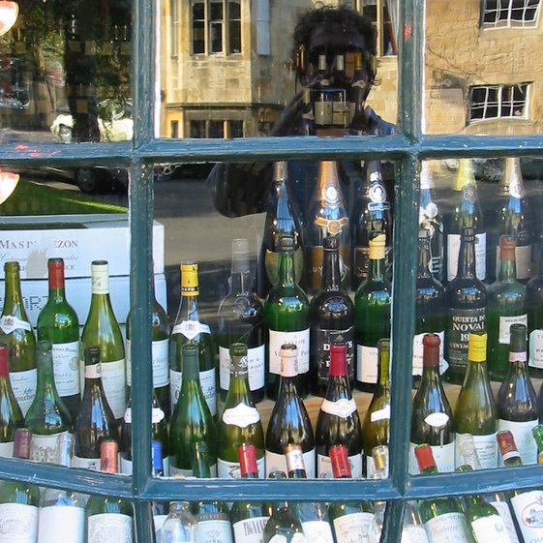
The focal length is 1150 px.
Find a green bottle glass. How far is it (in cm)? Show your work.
Location: (286, 322)
Edges: (275, 398), (286, 235)
Size in pixels = √((286 - 275)² + (398 - 235)²) = 163 px
Real size ≈ 29.3 cm
Depth = focal length × real size / size in pixels = 1150 × 29.3 / 163 = 206.7 cm
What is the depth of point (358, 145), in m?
1.30
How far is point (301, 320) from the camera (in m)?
2.07
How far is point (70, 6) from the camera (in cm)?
149.4
